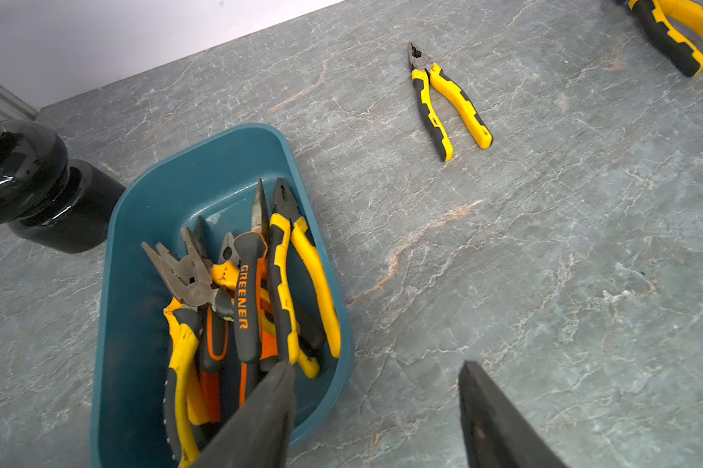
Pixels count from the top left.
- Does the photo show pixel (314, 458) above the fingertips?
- No.
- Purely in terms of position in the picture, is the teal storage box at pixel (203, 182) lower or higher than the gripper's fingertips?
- Higher.
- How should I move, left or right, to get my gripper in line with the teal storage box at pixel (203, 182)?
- Left.
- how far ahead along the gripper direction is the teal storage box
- 21.6 centimeters.
